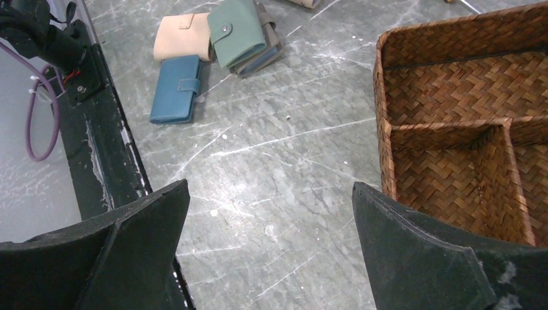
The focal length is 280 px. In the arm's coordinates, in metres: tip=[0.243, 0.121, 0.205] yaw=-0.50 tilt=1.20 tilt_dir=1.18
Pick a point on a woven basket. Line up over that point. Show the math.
Woven basket: at (453, 84)
Spot straight below the gripper: (322, 220)
Error right in the picture ≈ 0.163 m
Error up in the picture ≈ 0.152 m
Picture right, in the arm's axes = (cos(yaw), sin(yaw)) = (cos(-0.50), sin(-0.50)) = (0.878, -0.479)
Picture up, in the arm's axes = (-sin(yaw), cos(yaw)) = (0.479, 0.878)
Move = error right × picture right + error up × picture up = 0.163 × (0.878, -0.479) + 0.152 × (0.479, 0.878) = (0.216, 0.055) m
New position = tip + move = (0.243, 0.121) + (0.216, 0.055) = (0.459, 0.176) m
Length of the move = √(0.216² + 0.055²) = 0.223 m
Lined up before moving (within 0.02 m)? 0.223 ≥ 0.02, so no
